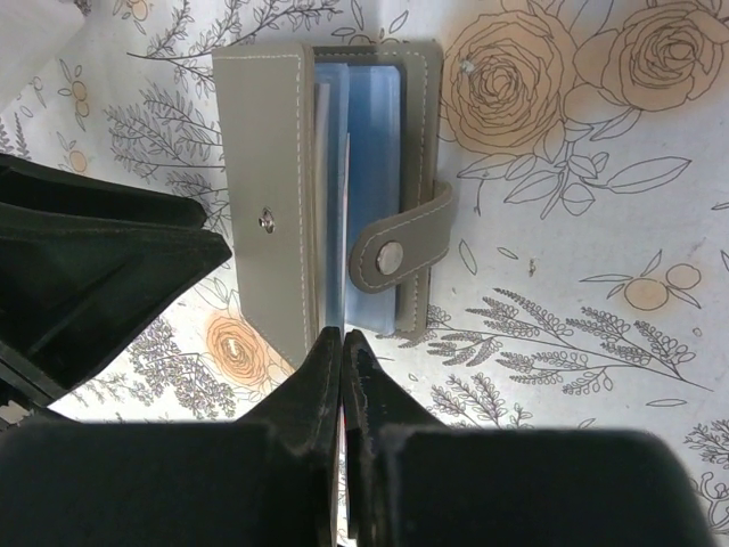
Pixel x=373, y=31 or pixel x=712, y=100: which one is nearer the camera?
(a) pixel x=712, y=100
(b) pixel x=373, y=31
(a) pixel x=712, y=100
Quick one: depth of pixel x=555, y=352?
(a) 17.2 centimeters
(b) 30.3 centimeters
(a) 17.2 centimeters
i need the depth for pixel x=276, y=64
(a) 6.1 centimeters
(b) 8.8 centimeters
(c) 12.6 centimeters
(c) 12.6 centimeters
If I drew a straight line from pixel x=710, y=366 to pixel x=555, y=352, how long would it be?
(a) 1.1 centimeters
(b) 8.7 centimeters
(c) 2.2 centimeters
(d) 4.4 centimeters
(d) 4.4 centimeters
Camera-to-pixel x=714, y=348 range?
(a) 15.0 centimeters
(b) 62.3 centimeters
(c) 126.9 centimeters
(d) 30.6 centimeters
(a) 15.0 centimeters
What distance separates pixel x=428, y=34 from the camera?
(a) 15.3 centimeters
(b) 36.6 centimeters
(c) 23.7 centimeters
(a) 15.3 centimeters
What distance is there between pixel x=714, y=348 and pixel x=712, y=100?
(a) 3.8 centimeters
(b) 7.2 centimeters
(b) 7.2 centimeters
Need depth of pixel x=710, y=366 from the camera.
(a) 7.2 centimeters
(b) 15.2 centimeters
(b) 15.2 centimeters
